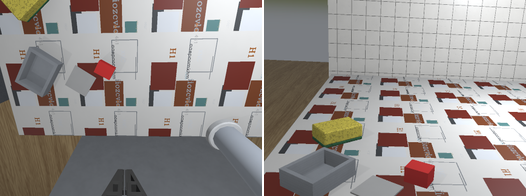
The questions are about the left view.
Of the tile at [80, 81] and the tray, the one the claw is nearest to is the tile.
The forward offset of the block at [104, 69] from the gripper's fingertips along the approach axis is 269 mm.
The lateral offset of the block at [104, 69] from the gripper fingertips is 50 mm to the left.
The gripper's vertical error to the block at [104, 69], expressed in its own frame, is 46 mm up.
